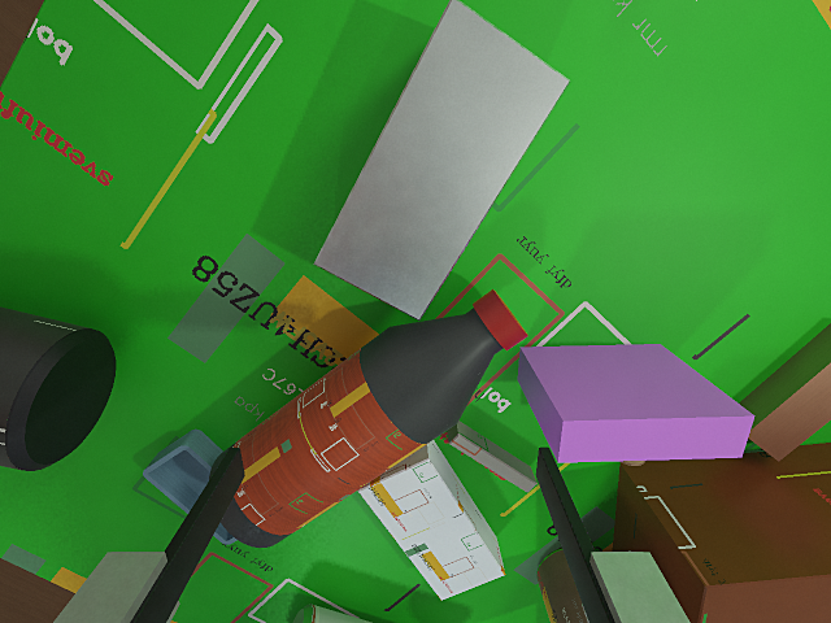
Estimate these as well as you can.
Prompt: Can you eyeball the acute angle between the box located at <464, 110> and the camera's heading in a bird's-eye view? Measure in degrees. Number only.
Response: 34

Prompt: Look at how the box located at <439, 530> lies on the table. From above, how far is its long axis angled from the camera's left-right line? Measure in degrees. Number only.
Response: 61

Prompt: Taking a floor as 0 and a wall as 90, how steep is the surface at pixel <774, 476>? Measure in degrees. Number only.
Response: 90

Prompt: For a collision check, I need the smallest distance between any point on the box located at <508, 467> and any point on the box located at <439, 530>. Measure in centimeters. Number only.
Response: 1.1

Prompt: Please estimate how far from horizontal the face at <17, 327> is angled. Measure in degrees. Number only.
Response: 86

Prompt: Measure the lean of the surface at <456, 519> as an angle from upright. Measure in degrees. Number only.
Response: 90

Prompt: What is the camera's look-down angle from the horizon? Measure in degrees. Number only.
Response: 69

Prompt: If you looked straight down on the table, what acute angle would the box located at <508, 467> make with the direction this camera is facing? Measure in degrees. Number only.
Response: 49

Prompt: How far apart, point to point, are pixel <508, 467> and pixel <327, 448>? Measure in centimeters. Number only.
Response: 12.3

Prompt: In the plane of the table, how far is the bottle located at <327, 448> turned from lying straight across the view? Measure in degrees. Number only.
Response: 38

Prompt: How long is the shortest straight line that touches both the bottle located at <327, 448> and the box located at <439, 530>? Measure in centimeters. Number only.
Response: 0.7

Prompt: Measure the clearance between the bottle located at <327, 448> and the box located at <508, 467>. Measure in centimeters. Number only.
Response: 2.4

